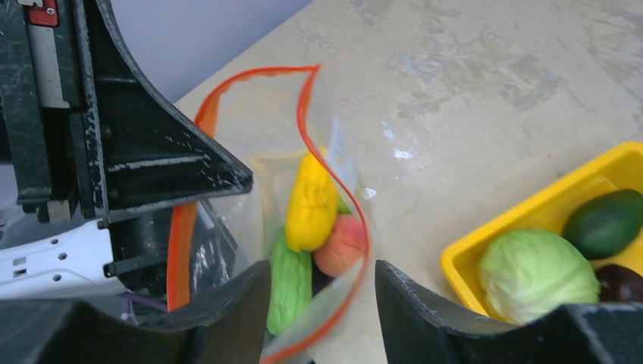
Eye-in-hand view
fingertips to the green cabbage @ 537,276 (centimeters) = 24.2
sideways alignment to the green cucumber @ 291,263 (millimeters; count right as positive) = -29
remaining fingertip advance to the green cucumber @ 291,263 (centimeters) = 9.2
